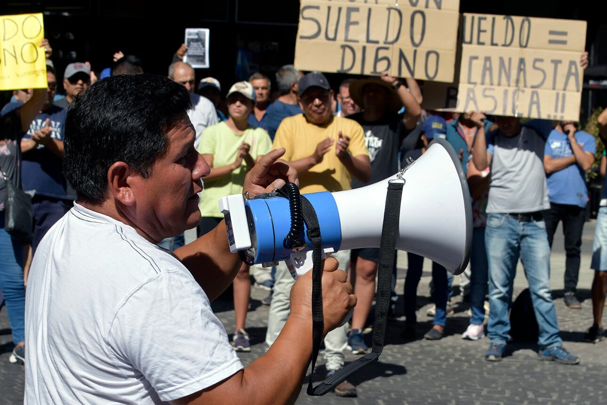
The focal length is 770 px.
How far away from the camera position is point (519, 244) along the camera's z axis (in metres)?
5.74

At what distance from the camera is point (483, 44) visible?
5539 mm

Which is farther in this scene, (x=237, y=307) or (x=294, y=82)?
(x=294, y=82)

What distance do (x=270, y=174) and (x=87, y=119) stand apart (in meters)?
0.86

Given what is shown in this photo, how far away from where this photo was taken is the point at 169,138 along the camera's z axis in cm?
173

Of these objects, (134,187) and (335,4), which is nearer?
(134,187)

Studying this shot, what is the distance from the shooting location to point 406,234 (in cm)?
214

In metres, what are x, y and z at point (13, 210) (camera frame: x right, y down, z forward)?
(-1.88, 0.05, 4.97)

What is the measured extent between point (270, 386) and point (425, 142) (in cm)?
490

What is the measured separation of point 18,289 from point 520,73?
379 centimetres

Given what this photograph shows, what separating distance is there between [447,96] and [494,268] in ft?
4.37

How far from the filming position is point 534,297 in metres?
5.65

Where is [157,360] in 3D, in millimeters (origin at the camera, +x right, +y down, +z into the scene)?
(-292, 317, 1541)

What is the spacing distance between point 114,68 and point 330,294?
5092mm

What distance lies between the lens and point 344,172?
5125 millimetres

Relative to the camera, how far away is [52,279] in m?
1.71

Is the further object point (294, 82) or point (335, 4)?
point (294, 82)

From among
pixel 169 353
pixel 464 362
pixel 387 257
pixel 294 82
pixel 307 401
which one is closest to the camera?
pixel 169 353

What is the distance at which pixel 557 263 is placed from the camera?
9.25 m

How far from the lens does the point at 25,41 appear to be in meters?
5.39

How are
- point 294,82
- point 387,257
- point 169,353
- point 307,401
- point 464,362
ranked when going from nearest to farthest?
point 169,353 → point 387,257 → point 307,401 → point 464,362 → point 294,82

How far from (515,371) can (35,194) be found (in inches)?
142

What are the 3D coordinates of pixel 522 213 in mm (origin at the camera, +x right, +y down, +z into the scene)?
(1608, 78, 5660)
